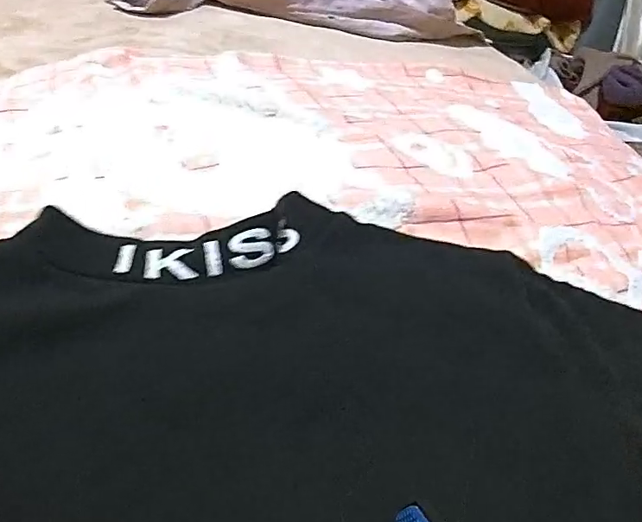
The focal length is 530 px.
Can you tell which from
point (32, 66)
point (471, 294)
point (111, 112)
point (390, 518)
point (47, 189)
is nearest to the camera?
point (390, 518)

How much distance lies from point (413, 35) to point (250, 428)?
711 millimetres

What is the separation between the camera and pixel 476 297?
10.34 inches

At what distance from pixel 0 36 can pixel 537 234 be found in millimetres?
675

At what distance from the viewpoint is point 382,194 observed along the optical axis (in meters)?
0.341

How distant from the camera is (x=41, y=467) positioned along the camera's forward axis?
0.489 ft

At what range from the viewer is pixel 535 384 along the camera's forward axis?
0.758 feet

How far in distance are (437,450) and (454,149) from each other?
302 mm

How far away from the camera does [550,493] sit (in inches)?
7.42

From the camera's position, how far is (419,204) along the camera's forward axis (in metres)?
0.340

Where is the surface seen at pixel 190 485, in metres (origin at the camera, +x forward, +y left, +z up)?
(0.160, 0.041, -0.074)

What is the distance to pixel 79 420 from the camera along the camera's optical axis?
167 mm

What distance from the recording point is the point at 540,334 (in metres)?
0.258

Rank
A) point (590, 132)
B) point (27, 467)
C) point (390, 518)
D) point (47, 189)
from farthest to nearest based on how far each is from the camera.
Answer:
1. point (590, 132)
2. point (47, 189)
3. point (390, 518)
4. point (27, 467)

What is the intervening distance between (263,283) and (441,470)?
0.113 metres

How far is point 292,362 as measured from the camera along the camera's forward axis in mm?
209

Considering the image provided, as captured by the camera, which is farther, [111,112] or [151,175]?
[111,112]

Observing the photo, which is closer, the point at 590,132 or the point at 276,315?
the point at 276,315

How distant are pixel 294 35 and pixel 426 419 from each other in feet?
1.872

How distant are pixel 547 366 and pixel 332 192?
0.169 m

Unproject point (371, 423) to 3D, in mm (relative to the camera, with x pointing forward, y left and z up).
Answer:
(195, -21, -60)

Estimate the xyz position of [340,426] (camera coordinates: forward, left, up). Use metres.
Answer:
(0.191, -0.008, -0.060)

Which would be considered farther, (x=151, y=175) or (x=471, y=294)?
(x=151, y=175)
